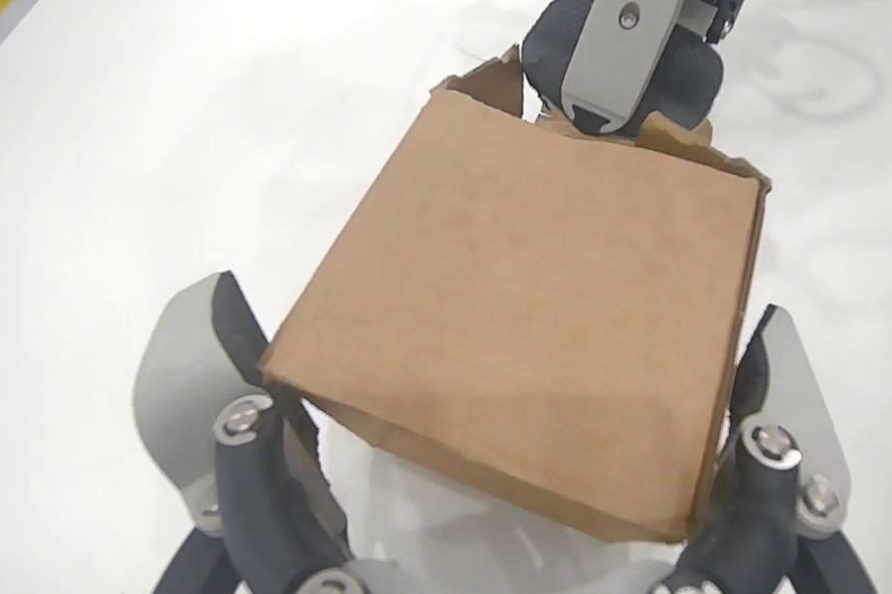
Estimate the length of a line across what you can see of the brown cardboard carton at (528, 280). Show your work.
Real size ≈ 8.7 cm
Endpoints: (355, 210), (733, 363)
Size in pixels = √((733 - 355)² + (363 - 210)²) = 408 px
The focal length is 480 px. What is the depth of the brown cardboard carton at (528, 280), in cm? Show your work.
Depth = focal length · real size / size in pixels = 480 · 8.7 / 408 = 10.2 cm
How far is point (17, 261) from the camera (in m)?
0.20
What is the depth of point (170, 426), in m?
0.09
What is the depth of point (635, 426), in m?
0.09
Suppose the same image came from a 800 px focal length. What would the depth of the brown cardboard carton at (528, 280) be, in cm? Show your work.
Depth = focal length · real size / size in pixels = 800 · 8.7 / 408 = 17.1 cm
